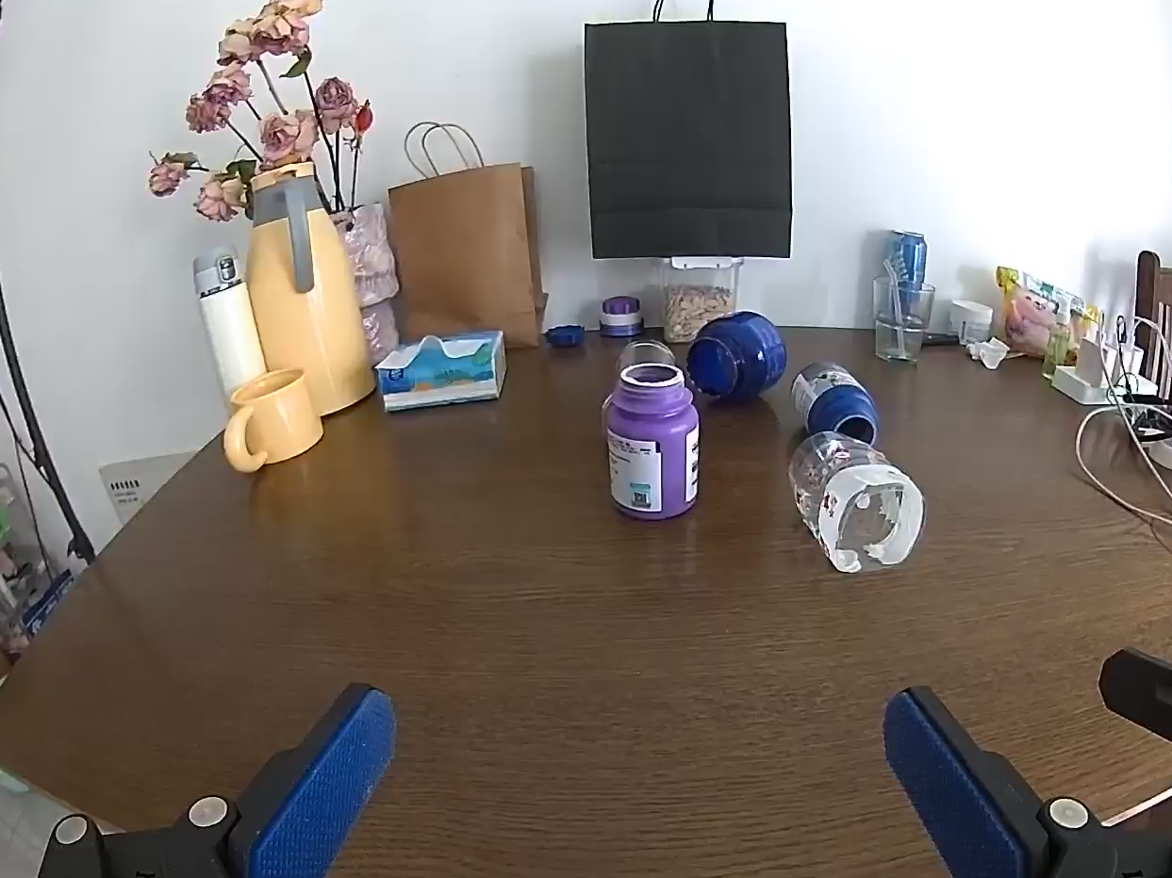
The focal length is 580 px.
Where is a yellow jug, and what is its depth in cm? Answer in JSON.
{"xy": [303, 299], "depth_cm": 53.4}
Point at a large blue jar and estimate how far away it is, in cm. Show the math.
Position in the image: (736, 357)
Edge pixels: (724, 316), (748, 400)
Apparent size = √((748 - 724)² + (400 - 316)²) = 87 px
Real size ≈ 8.6 cm
Distance = focal length × real size / apparent size = 580 × 8.6 / 87 = 57.3 cm
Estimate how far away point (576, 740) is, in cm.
26.2
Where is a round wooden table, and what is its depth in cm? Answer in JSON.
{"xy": [548, 657], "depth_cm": 30.7}
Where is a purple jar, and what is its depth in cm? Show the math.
Position in the image: (653, 445)
Edge pixels: (652, 364), (652, 518)
Apparent size = 518 - 364 = 154 px
Real size ≈ 10.7 cm
Distance = focal length × real size / apparent size = 580 × 10.7 / 154 = 40.3 cm
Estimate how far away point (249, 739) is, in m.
0.251
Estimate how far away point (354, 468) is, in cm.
50.0
